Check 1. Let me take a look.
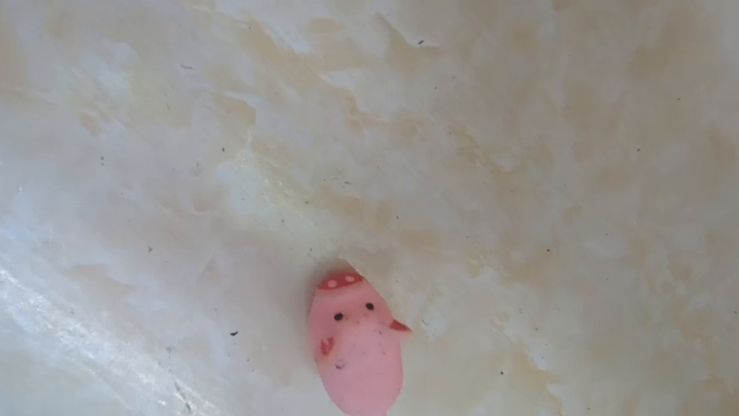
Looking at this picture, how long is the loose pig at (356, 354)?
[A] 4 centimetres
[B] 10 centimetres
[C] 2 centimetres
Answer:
A
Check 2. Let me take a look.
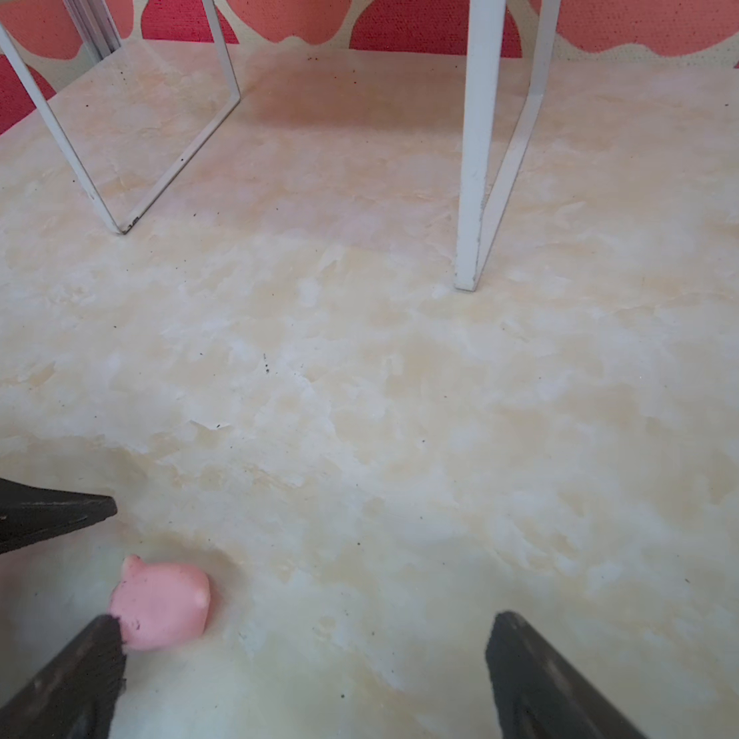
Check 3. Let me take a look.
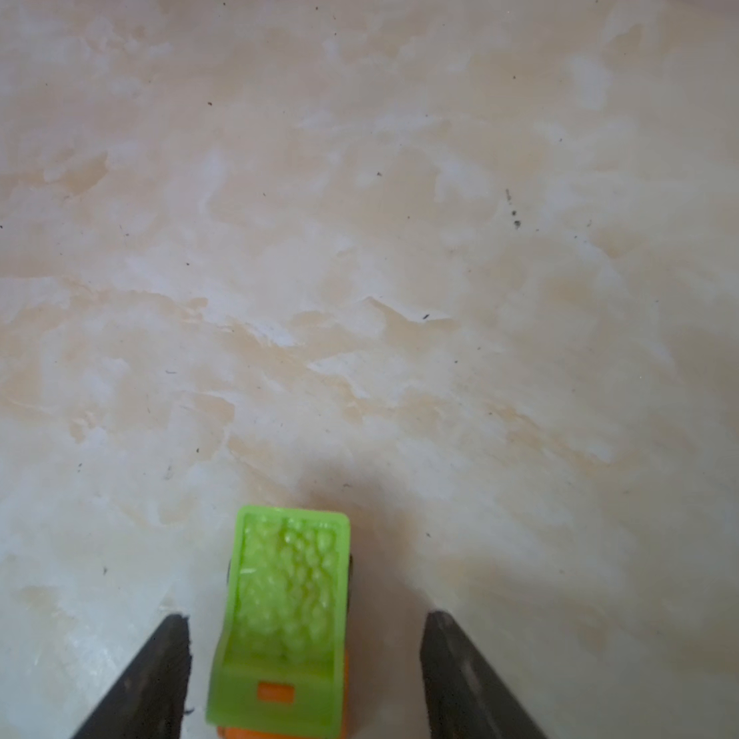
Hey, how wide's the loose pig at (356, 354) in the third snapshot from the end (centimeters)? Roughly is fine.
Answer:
3 centimetres
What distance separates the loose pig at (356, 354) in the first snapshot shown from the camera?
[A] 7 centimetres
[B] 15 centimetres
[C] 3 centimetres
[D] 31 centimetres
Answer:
B
